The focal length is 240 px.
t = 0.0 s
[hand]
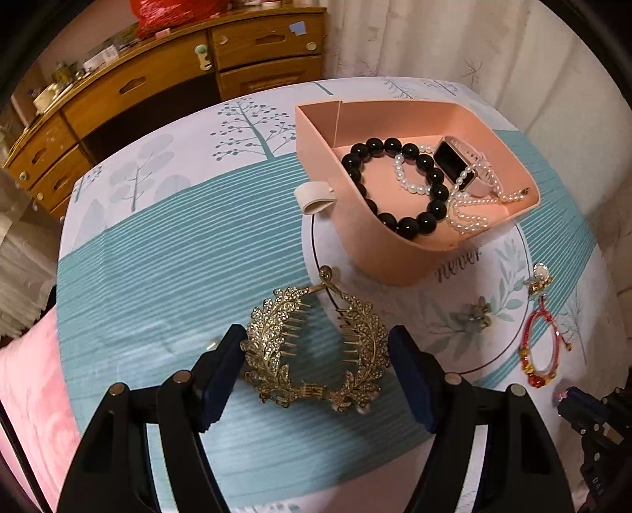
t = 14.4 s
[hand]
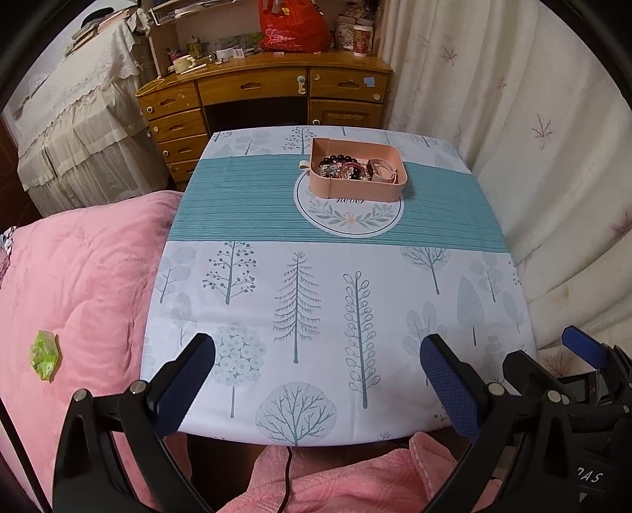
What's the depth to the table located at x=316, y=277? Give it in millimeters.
~350 millimetres
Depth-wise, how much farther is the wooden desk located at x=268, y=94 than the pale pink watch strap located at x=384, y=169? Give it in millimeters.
~382 millimetres
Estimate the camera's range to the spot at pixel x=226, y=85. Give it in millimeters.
~778 millimetres
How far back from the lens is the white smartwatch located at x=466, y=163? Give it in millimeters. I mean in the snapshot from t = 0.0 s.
~152 millimetres
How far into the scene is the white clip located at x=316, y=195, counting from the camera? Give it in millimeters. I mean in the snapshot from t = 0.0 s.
~131 millimetres
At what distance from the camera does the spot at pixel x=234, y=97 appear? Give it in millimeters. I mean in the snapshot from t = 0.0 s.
~598 millimetres
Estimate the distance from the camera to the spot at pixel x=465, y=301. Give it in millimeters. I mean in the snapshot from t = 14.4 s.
~333 millimetres
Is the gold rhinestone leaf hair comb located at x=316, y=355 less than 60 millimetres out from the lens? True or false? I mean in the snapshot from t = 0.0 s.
false
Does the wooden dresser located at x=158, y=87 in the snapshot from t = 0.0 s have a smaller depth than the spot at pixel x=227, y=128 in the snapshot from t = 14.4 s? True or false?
true
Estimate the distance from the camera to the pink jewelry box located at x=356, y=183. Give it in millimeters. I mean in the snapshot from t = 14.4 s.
~387 millimetres
